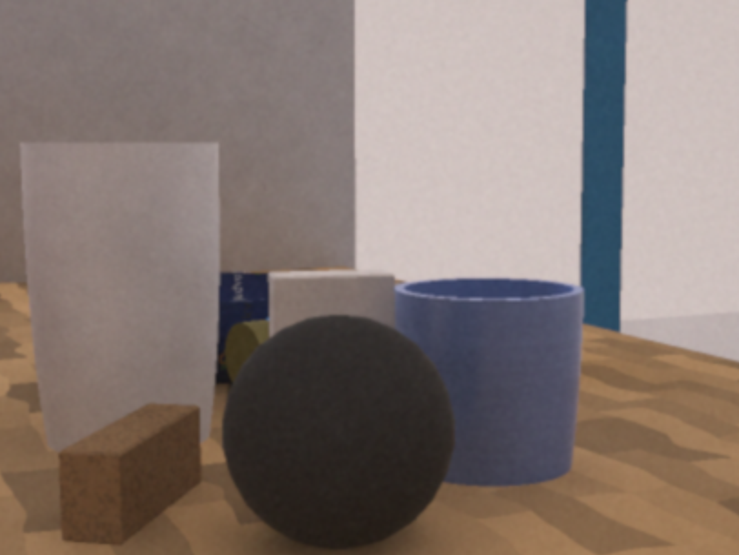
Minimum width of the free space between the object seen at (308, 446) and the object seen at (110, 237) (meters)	0.085 metres
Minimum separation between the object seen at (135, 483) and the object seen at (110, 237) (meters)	0.030 metres
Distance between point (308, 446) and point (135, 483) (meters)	0.071 metres
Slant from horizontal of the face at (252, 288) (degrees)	77°
